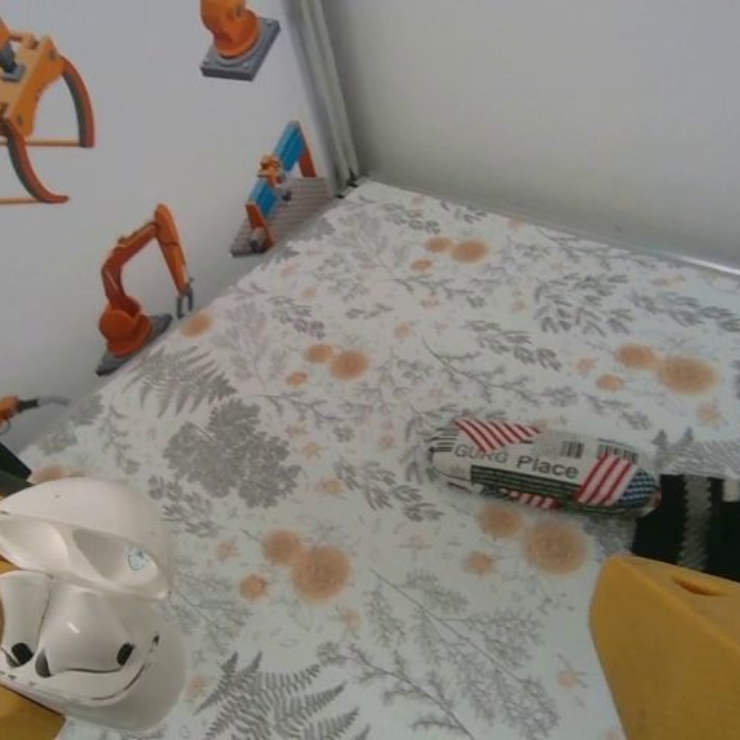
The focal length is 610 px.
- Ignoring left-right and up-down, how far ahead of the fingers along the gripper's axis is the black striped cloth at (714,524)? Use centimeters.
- About 24.7 centimeters.
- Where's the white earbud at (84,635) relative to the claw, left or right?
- Left.
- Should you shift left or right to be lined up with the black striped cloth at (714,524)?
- Right.
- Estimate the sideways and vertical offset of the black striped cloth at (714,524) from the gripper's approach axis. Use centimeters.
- Right by 28.3 centimeters and down by 20.1 centimeters.
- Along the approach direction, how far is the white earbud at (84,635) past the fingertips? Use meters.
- About 0.011 meters.
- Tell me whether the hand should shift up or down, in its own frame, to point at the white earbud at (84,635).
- Down.
